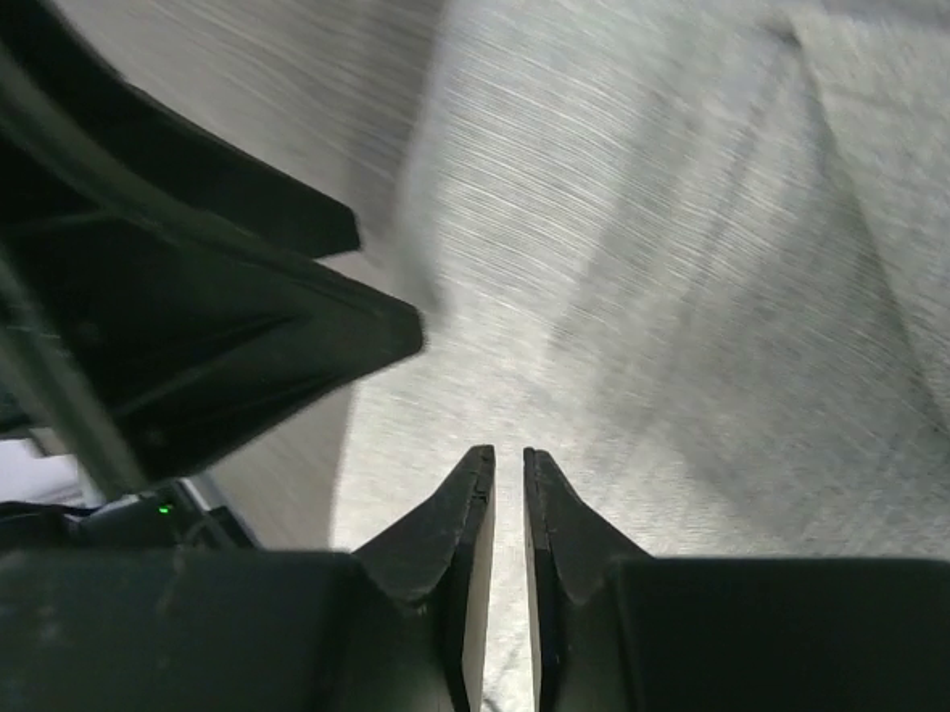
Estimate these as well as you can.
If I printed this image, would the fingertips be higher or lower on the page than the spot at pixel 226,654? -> Higher
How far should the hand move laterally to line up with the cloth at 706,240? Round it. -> Right by 2 inches
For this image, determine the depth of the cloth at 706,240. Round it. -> 6 inches
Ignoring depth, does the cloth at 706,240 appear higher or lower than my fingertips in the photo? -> Higher
